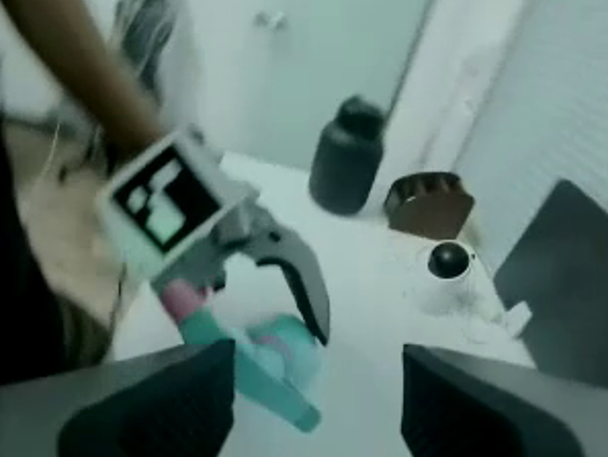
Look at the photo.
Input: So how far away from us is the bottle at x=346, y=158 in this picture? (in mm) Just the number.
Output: 587
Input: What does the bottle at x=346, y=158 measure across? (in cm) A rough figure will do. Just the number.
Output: 13
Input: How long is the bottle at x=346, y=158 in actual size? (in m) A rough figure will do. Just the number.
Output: 0.22
